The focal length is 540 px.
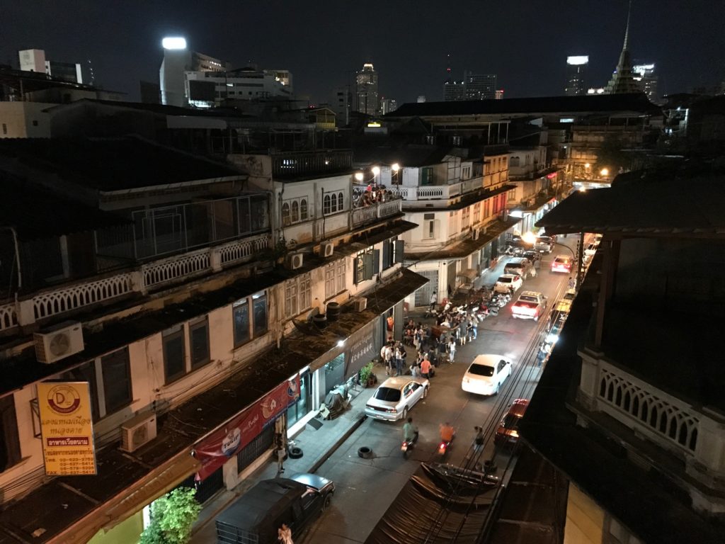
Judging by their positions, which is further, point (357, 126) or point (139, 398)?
point (357, 126)

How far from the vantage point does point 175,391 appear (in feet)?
51.1

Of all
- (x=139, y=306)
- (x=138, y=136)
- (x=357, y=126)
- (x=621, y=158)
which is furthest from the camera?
(x=357, y=126)

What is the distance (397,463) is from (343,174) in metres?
11.9

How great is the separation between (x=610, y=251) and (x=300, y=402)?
54.1 feet

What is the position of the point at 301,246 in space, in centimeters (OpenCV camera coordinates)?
(-236, -97, 2095)

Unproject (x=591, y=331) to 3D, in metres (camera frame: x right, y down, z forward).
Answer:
(4.17, 1.08, 9.91)

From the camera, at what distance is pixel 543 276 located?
4834 cm

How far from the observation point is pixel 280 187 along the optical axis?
19.6 m

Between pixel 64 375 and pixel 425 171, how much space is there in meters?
28.9

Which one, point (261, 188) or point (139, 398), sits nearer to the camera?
point (139, 398)

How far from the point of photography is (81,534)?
36.6 feet

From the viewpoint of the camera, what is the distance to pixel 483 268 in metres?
48.8

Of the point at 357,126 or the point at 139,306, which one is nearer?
the point at 139,306

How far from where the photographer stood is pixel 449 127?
7106 centimetres

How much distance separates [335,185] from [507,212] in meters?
32.6

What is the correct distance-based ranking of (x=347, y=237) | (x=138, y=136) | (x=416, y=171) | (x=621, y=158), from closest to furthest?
(x=138, y=136), (x=347, y=237), (x=416, y=171), (x=621, y=158)

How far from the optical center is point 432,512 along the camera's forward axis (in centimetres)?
1255

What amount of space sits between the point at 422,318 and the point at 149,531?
24.9 meters

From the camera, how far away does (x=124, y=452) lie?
13398mm

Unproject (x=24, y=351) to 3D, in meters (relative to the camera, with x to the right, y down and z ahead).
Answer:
(-7.03, 1.66, 11.31)

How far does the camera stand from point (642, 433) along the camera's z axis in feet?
25.7

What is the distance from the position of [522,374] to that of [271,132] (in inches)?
711
